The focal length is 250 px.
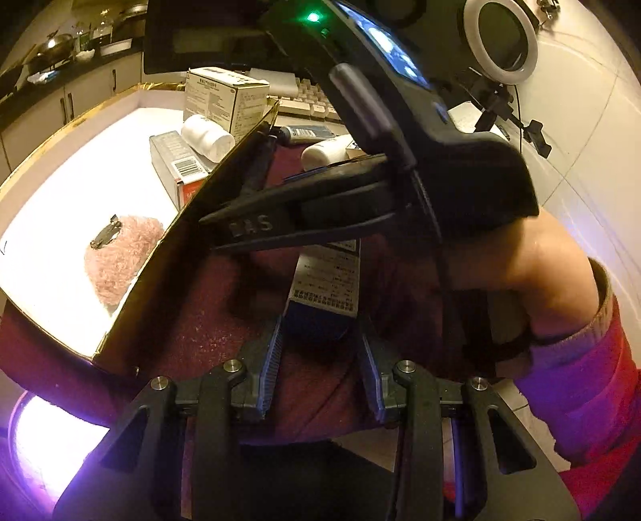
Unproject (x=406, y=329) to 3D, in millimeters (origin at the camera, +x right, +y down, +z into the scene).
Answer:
(60, 46, 157)

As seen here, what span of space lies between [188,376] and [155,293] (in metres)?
0.045

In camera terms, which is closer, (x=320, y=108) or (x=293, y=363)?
(x=293, y=363)

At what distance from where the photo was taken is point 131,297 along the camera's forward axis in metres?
0.079

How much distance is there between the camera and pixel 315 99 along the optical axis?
1.056ft

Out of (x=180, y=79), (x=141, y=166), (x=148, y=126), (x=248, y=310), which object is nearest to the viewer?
(x=248, y=310)

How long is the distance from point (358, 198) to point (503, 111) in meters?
0.357

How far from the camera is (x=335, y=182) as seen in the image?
0.061 m

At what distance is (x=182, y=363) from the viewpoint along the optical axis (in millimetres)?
106

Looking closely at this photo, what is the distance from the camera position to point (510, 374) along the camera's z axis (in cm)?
9.2

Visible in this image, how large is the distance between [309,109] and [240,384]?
0.344 metres

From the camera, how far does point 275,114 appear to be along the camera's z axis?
24.6 centimetres

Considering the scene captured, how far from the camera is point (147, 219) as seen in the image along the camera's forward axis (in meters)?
0.117

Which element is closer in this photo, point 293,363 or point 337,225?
point 337,225

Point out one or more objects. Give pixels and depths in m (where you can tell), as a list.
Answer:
- dark red cloth (212, 304): 0.131 m
- ring light (500, 36)
- white label (327, 284): 0.119 m

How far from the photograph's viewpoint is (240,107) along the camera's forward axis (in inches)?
7.30

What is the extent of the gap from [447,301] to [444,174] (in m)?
0.067

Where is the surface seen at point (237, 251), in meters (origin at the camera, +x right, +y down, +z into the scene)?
(-0.032, -0.004, 0.093)
